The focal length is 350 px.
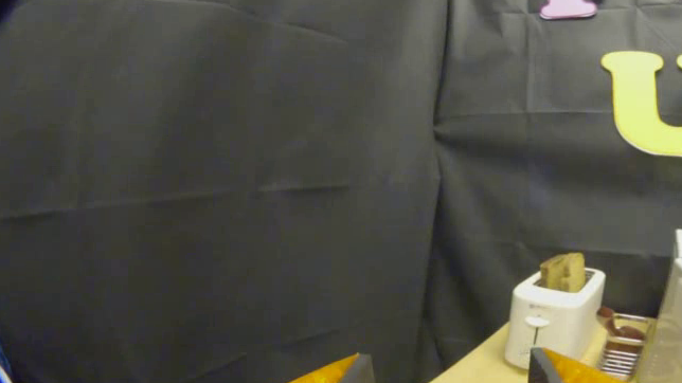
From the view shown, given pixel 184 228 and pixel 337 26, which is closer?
pixel 184 228

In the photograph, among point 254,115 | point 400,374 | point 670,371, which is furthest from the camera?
point 400,374

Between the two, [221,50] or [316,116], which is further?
[316,116]

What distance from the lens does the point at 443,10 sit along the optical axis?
983 millimetres

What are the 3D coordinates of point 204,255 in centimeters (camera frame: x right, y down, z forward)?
(-25.5, 12.3, 57.4)

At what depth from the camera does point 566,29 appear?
0.728m

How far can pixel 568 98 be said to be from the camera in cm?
72.4

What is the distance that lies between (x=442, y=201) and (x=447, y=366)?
0.645 meters

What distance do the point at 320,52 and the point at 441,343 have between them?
3.365 feet

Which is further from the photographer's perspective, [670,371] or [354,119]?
[354,119]

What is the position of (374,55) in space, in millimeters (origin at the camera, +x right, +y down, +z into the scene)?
(63, -395, 808)

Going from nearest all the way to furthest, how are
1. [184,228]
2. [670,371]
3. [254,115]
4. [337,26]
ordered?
[670,371]
[184,228]
[254,115]
[337,26]

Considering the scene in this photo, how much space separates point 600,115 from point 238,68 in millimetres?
860

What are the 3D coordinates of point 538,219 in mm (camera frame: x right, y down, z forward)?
(516, 83, 780)

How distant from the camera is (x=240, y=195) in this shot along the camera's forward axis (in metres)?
0.620

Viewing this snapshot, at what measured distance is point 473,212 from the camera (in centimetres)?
91.4

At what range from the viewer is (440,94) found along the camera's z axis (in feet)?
3.272

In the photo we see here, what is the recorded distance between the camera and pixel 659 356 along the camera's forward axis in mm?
271

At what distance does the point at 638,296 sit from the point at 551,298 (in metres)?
0.446

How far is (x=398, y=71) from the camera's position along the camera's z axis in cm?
86.1

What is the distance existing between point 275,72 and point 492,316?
3.085 ft

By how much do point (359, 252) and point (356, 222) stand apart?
3.16 inches

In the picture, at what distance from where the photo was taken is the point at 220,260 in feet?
1.944
